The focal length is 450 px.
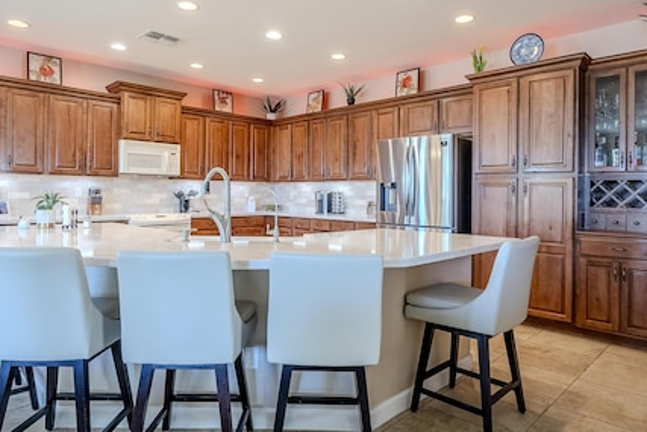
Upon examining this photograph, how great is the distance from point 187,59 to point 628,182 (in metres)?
4.56

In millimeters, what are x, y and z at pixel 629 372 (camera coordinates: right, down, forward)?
(2047, 1038, 3045)

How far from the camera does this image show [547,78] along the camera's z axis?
12.6 ft

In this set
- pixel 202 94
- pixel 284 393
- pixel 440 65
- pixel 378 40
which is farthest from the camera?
pixel 202 94

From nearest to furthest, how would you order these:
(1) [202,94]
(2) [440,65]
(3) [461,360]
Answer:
(3) [461,360]
(2) [440,65]
(1) [202,94]

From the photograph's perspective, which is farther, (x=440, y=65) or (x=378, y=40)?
(x=440, y=65)

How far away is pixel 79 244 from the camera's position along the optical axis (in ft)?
7.67

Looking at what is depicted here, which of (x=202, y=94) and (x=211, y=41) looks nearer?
(x=211, y=41)

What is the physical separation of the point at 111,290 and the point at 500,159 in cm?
342

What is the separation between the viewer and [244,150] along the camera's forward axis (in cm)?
653

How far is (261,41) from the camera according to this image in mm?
4372

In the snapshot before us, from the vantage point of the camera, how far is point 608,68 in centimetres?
371

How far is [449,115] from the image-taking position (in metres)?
4.76

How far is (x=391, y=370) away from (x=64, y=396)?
161cm

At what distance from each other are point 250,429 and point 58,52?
180 inches

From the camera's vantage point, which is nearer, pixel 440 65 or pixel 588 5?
pixel 588 5

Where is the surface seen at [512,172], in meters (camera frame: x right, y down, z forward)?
(1.73, -0.41, 4.09)

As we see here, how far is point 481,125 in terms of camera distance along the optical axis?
14.1 ft

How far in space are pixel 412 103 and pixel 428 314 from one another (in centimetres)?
335

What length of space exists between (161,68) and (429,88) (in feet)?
10.7

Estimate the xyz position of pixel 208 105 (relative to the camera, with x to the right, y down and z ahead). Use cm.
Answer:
(-165, -159, 639)

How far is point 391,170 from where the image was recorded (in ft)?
16.3

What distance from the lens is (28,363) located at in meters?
1.76
